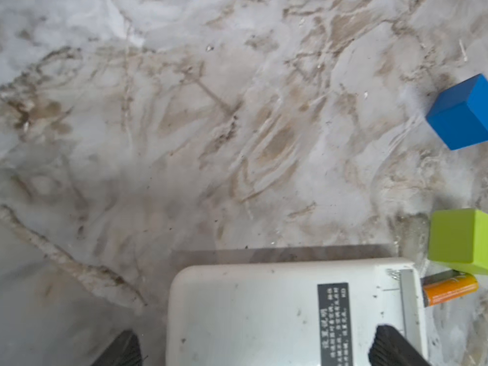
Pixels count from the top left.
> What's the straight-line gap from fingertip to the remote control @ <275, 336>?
approx. 5.3 cm
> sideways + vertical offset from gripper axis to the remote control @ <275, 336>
right: 1.0 cm and down: 3.9 cm
